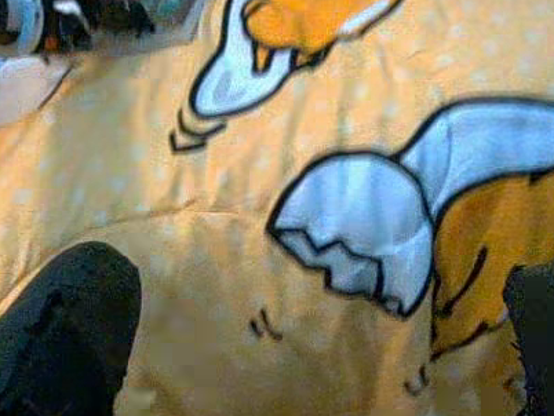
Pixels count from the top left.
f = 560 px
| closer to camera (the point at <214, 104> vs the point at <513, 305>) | The point at <513, 305> |
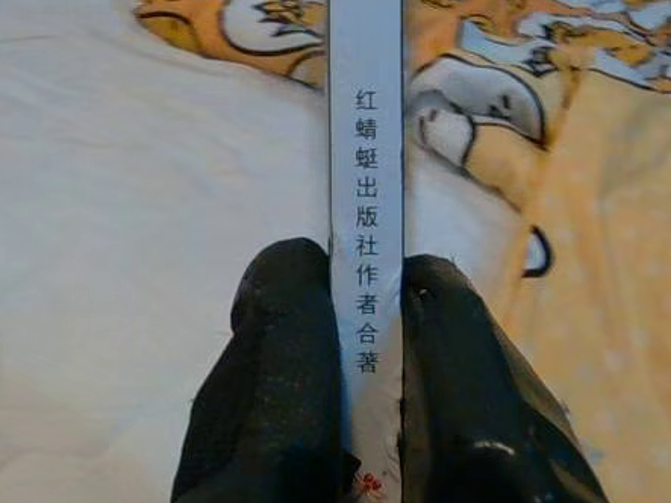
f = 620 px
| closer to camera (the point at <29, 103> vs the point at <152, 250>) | The point at <152, 250> |
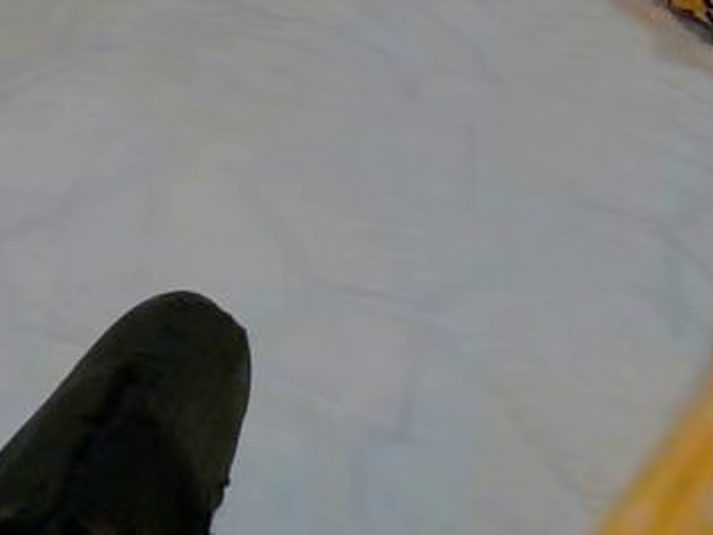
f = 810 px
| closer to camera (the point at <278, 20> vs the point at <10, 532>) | The point at <10, 532> |
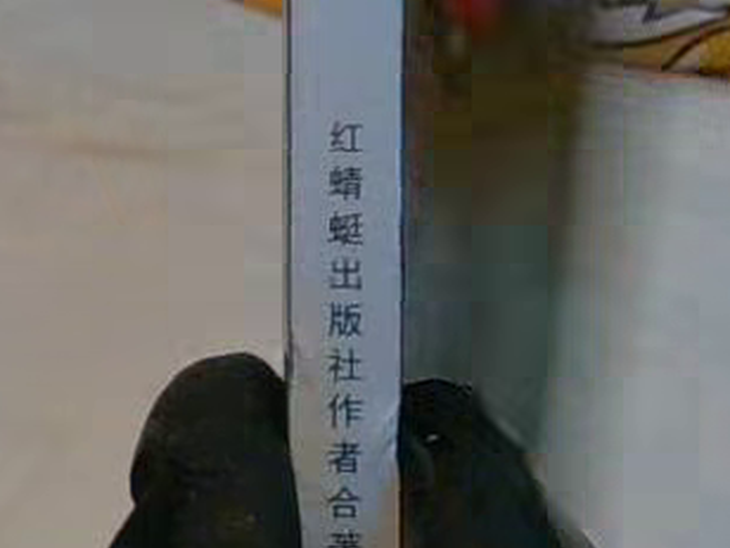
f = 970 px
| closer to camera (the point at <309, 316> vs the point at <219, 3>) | The point at <309, 316> |
